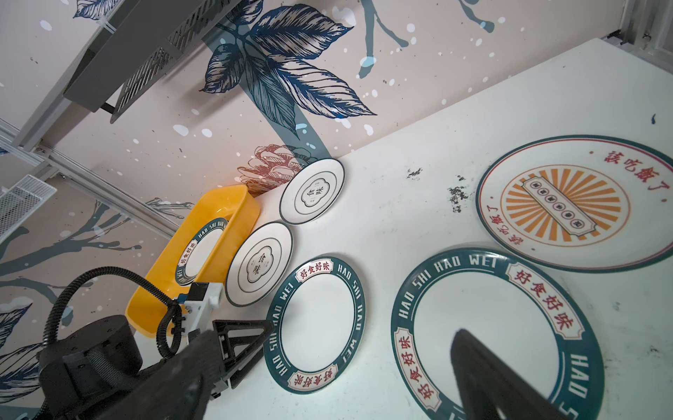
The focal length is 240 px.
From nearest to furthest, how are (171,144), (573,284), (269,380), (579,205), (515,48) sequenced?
1. (573,284)
2. (579,205)
3. (269,380)
4. (515,48)
5. (171,144)

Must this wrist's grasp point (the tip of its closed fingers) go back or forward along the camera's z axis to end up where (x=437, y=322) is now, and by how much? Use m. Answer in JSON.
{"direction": "forward", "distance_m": 0.183}

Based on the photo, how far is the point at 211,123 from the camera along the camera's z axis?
56.1 centimetres

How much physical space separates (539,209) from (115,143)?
891 mm

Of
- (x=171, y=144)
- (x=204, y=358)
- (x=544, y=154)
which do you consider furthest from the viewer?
(x=171, y=144)

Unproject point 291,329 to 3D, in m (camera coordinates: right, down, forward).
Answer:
(-0.071, 0.183, 0.376)

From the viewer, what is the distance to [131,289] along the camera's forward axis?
2.274ft

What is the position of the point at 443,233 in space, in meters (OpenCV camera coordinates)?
(0.155, 0.036, 0.340)

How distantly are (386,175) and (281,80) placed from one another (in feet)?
0.932

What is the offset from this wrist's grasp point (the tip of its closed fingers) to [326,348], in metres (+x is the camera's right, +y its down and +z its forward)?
(-0.012, 0.135, 0.234)

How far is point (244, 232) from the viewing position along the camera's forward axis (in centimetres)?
57.3

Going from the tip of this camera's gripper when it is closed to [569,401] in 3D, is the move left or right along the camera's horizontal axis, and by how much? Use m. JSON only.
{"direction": "right", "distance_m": 0.192}

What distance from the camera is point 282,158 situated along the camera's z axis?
621mm

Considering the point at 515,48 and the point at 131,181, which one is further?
the point at 131,181

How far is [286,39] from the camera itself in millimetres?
437

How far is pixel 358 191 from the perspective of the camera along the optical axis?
1.574 feet

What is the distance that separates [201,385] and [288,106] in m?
0.520

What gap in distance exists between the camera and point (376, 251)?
0.381m

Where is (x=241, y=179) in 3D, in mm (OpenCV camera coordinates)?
(-269, -73, 675)

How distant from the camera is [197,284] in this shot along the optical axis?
36.8 centimetres

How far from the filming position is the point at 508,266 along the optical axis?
0.873ft

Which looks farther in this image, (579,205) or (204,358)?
(579,205)

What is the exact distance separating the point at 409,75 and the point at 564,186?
1.030ft

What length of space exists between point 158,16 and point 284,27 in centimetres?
21.1

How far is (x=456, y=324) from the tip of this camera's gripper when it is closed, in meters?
0.234

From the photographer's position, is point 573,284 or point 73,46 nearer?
point 573,284

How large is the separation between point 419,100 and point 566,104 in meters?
0.234
